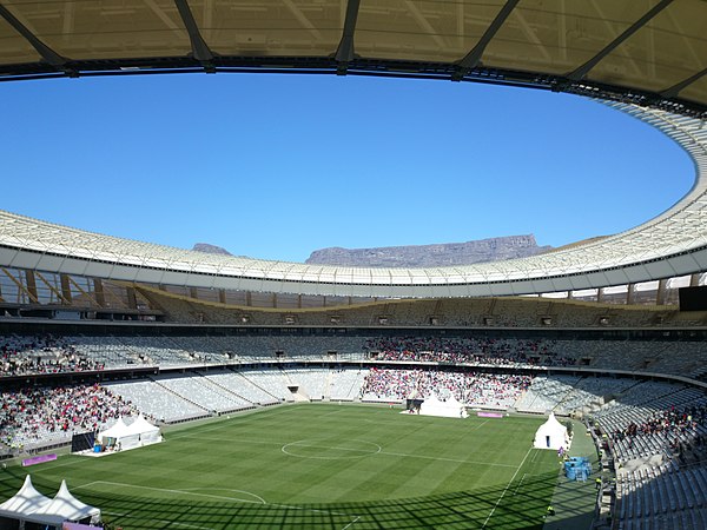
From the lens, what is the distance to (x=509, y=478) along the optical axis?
30.0m

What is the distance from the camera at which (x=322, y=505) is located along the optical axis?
25469 mm

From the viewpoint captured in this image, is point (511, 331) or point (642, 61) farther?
point (511, 331)

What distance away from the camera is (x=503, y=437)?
134 feet

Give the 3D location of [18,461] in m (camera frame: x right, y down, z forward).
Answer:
(-19.10, 11.18, 33.50)

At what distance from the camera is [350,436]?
136ft

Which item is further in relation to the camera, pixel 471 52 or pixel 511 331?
pixel 511 331

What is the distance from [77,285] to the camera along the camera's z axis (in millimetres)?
53250

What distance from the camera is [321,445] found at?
38219 mm

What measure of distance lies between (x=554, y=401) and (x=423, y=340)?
1841cm

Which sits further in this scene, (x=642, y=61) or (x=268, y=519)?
(x=268, y=519)

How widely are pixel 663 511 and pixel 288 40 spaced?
21512mm

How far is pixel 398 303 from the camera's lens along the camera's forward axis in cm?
7281

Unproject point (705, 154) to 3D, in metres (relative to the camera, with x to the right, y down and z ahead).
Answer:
(16.73, -5.24, 27.95)

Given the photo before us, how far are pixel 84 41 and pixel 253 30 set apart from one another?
1.45 meters

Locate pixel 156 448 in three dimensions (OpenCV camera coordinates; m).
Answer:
(-12.54, 11.64, 37.34)

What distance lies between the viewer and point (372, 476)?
3069 centimetres

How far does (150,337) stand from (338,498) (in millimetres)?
36091

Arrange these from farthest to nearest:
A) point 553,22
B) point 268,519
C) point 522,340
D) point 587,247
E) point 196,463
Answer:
point 522,340 → point 587,247 → point 196,463 → point 268,519 → point 553,22

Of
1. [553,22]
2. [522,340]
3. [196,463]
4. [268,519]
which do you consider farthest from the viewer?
[522,340]

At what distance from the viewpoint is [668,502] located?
21188 millimetres

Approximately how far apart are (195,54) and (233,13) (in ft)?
2.11

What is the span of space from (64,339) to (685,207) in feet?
155
